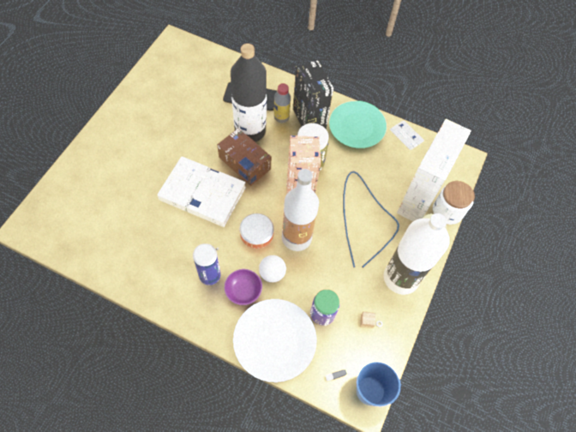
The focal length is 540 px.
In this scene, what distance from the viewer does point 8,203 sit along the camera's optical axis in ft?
7.035

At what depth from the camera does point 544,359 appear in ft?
6.412

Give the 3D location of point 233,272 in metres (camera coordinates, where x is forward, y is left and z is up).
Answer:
(1.284, 0.130, -0.134)

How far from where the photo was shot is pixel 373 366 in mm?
1152

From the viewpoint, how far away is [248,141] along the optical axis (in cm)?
141.0

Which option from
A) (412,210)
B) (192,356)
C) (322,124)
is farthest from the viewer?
(192,356)

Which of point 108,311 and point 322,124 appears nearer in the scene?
point 322,124

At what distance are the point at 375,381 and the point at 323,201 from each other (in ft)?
1.531

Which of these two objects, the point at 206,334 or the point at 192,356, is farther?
the point at 192,356

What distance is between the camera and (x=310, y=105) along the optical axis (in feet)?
4.537

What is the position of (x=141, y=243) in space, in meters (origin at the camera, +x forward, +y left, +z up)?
(1.335, 0.363, -0.067)

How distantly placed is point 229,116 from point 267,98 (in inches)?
4.88

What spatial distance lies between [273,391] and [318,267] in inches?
28.75

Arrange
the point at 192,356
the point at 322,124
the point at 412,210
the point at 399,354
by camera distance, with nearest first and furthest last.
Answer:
the point at 399,354 → the point at 412,210 → the point at 322,124 → the point at 192,356

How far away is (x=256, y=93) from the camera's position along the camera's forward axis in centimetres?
130.5

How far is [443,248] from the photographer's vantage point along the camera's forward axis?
109.6 cm

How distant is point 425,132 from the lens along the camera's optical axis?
1.524 metres

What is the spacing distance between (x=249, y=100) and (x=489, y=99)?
156.6 cm

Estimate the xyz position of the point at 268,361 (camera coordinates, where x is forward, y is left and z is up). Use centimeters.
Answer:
(121.4, 4.3, -32.7)

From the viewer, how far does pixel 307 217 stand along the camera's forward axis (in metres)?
1.182

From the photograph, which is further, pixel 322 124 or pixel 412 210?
pixel 322 124

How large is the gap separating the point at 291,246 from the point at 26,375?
1.154 meters

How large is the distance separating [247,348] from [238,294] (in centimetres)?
13.1
